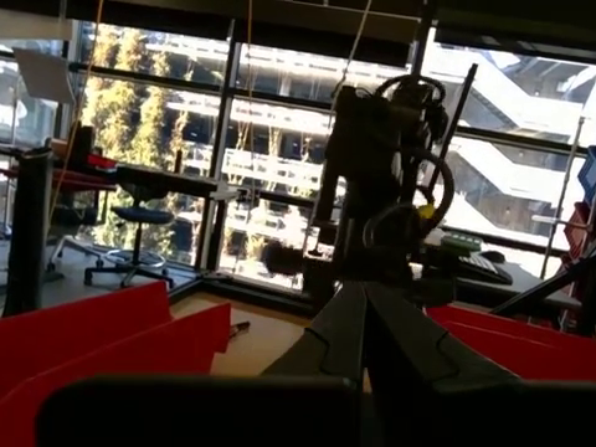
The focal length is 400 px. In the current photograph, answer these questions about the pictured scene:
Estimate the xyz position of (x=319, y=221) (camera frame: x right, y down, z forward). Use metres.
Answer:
(0.068, -0.005, 1.221)

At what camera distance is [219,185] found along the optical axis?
221.5 centimetres

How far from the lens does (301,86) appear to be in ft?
10.836

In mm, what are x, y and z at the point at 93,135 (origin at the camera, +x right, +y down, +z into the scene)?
(-1162, -499, 2343)

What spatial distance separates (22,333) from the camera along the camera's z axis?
0.390 meters

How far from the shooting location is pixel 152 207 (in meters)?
3.564

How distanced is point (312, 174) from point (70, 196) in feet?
6.946

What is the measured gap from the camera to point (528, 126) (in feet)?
9.976

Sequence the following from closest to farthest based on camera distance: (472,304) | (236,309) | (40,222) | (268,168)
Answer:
(236,309), (472,304), (40,222), (268,168)

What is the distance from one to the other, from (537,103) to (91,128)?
10.209ft

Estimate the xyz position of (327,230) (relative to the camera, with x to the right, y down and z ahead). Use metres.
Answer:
(0.090, 0.021, 1.213)

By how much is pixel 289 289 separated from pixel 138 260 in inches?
118.21

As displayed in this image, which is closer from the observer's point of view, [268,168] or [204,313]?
[204,313]

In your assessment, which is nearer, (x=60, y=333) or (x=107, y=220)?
(x=60, y=333)

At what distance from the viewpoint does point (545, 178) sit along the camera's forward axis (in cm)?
304.0

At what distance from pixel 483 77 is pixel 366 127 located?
3.255 m

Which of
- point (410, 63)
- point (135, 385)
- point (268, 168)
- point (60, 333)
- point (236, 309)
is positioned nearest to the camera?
point (135, 385)

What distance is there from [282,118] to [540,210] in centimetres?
219.9

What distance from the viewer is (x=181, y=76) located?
137.72 inches

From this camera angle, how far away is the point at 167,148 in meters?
3.571

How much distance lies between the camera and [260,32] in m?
3.262

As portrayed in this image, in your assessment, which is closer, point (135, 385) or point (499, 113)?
point (135, 385)

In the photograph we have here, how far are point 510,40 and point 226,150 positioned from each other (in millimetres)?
2376
